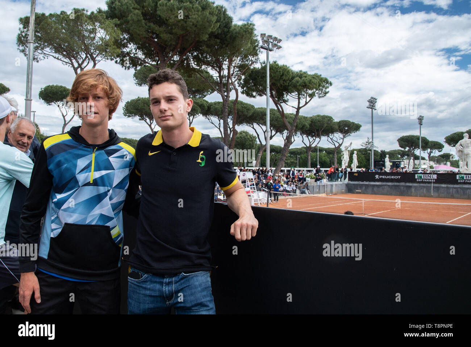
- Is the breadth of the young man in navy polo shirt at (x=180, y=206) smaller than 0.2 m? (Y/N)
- N
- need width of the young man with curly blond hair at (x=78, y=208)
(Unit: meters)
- 0.39 m
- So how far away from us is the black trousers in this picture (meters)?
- 1.60 m
